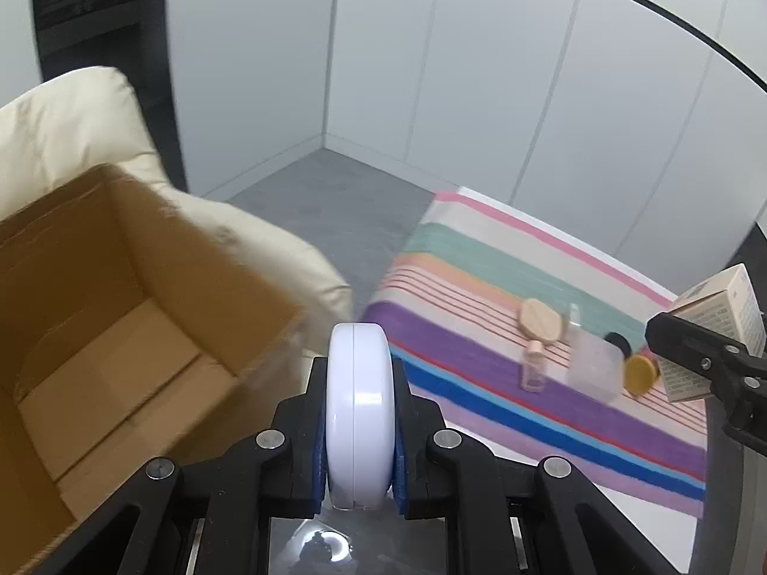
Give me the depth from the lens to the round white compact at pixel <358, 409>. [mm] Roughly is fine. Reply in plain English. From the lens, the round white compact at pixel <358, 409> is about 81 mm away.
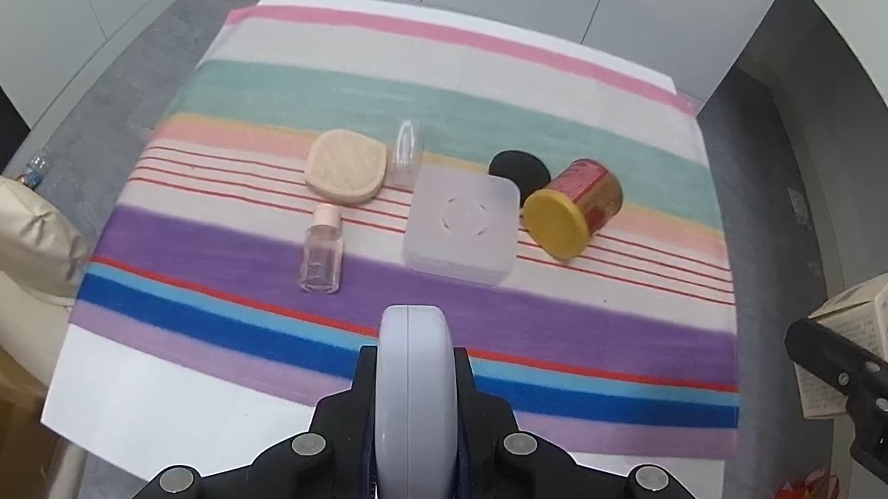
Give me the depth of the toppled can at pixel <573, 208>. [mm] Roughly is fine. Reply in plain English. From the lens, the toppled can at pixel <573, 208> is about 281 mm away.
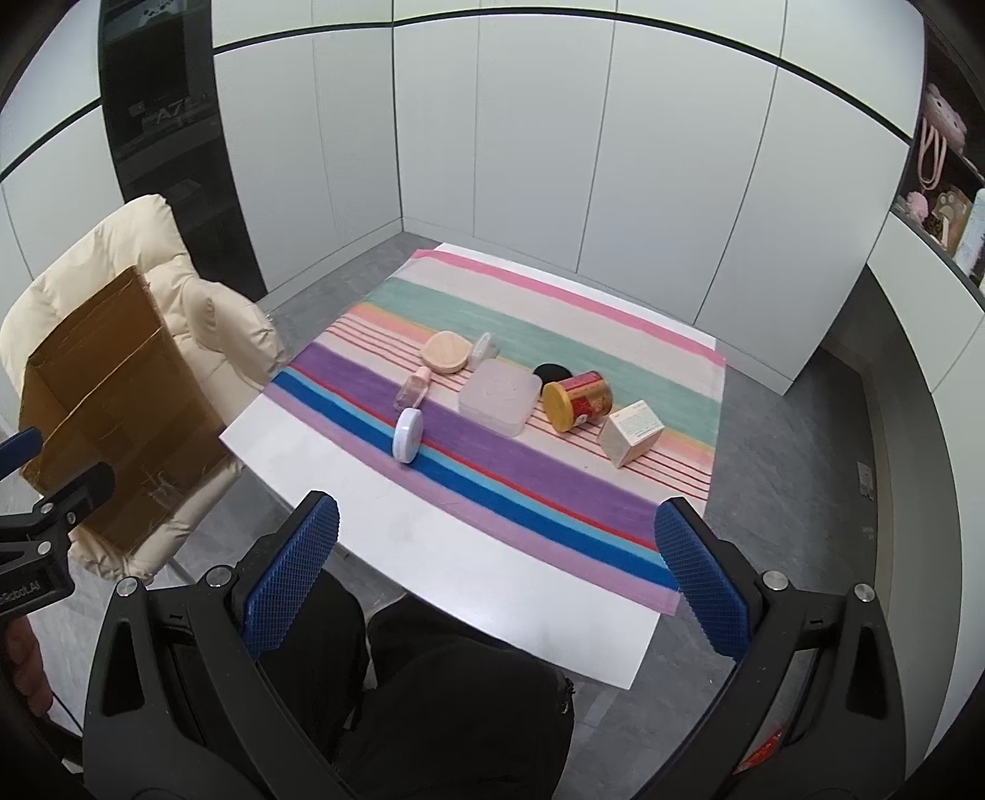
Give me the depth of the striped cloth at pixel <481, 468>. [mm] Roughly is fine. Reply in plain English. From the lens, the striped cloth at pixel <481, 468> is about 397 mm away.
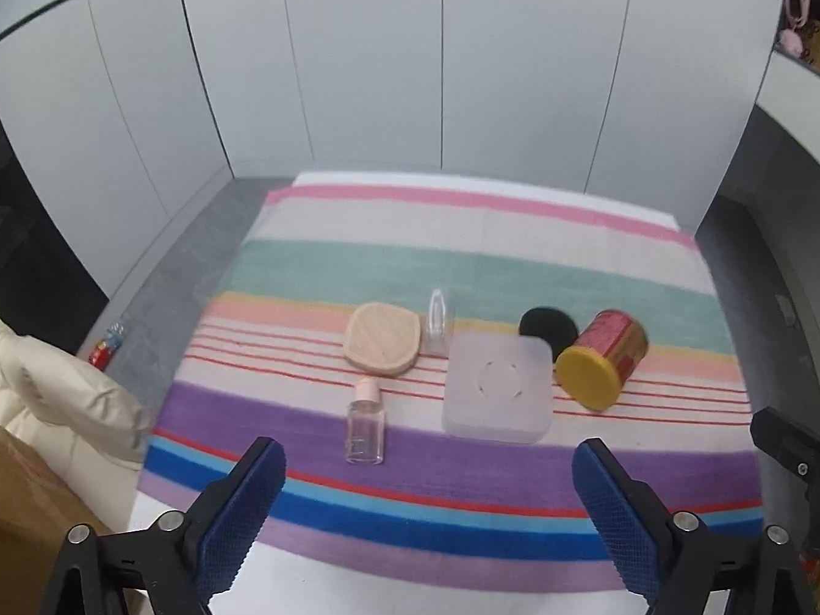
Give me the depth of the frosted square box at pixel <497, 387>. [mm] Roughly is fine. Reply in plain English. From the lens, the frosted square box at pixel <497, 387> is about 266 mm away.
